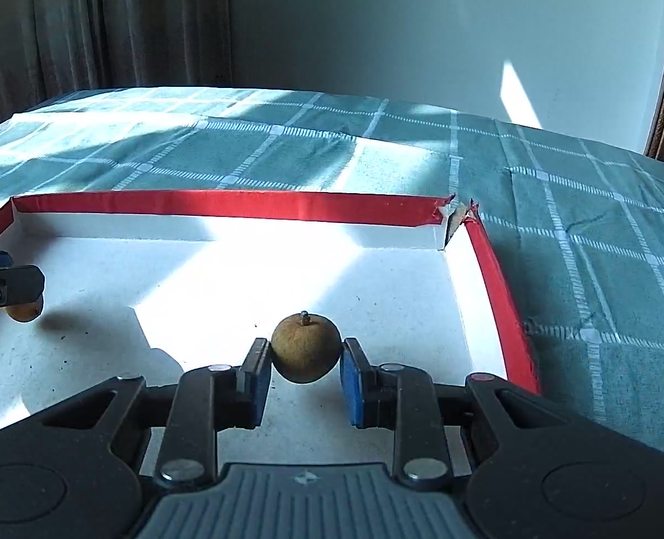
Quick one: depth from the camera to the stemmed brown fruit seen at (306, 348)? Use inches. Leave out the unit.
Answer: 5.3
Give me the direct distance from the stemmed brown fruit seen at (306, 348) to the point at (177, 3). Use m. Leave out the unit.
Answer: 1.225
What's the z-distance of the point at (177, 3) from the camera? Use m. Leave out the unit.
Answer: 0.958
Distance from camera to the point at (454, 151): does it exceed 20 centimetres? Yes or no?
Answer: Yes
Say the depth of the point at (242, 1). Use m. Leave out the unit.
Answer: 1.064
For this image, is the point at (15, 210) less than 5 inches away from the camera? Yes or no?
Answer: No
